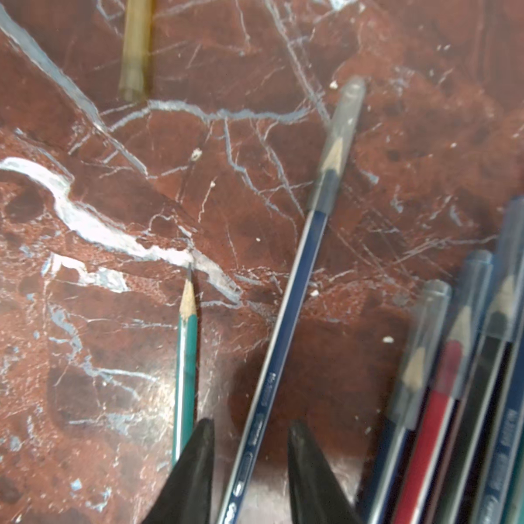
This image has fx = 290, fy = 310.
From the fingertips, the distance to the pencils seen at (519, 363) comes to 91 mm.
